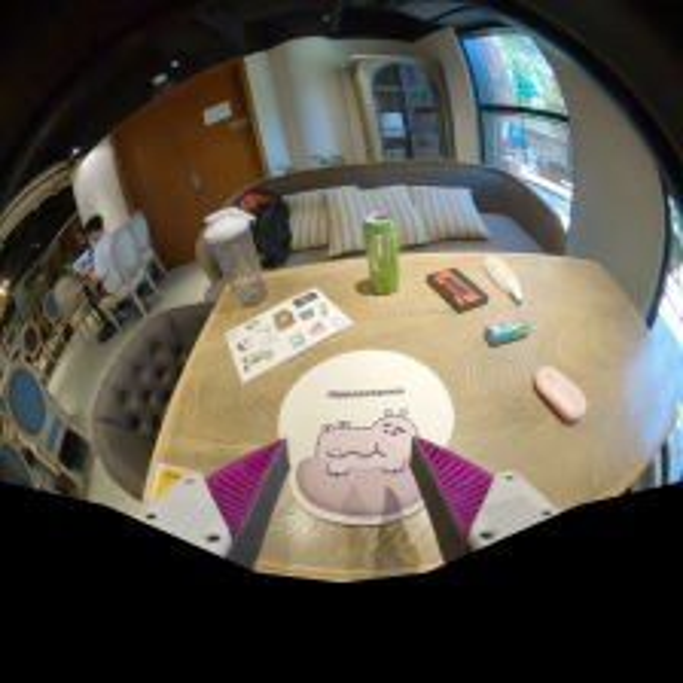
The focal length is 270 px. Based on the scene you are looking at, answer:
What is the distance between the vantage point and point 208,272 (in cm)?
118.4

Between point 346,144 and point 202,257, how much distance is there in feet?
6.696

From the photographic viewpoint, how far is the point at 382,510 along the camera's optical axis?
0.788 ft

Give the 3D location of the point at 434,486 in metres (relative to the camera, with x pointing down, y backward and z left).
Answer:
(0.064, -0.099, -0.041)

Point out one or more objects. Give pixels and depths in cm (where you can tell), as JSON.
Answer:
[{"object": "clear jar", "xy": [233, 245]}, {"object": "sofa", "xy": [397, 208], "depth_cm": 113.4}, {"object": "dark flat case", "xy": [455, 288], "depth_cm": 47.2}, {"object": "pink mouse", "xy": [562, 391], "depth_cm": 27.3}, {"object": "wooden table", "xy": [428, 352], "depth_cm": 39.5}, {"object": "printed sheet", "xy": [291, 321], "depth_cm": 49.8}]

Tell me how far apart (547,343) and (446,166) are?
51.66 inches

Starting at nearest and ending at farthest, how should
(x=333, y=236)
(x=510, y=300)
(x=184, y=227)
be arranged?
1. (x=510, y=300)
2. (x=333, y=236)
3. (x=184, y=227)

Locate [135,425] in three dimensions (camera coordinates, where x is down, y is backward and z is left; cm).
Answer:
(23.1, -53.2, 56.3)

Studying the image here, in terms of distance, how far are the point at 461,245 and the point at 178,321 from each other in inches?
44.63

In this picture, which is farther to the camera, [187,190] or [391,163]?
[187,190]

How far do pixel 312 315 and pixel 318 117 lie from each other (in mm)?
2602

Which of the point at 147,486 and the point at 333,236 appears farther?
the point at 333,236

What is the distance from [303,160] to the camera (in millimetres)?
2252

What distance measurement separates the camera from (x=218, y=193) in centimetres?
247.2

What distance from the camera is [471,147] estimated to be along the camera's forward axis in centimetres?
165.1

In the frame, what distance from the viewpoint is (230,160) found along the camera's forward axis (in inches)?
88.01

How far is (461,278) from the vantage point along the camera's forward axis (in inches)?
19.28

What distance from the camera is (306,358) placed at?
426 mm
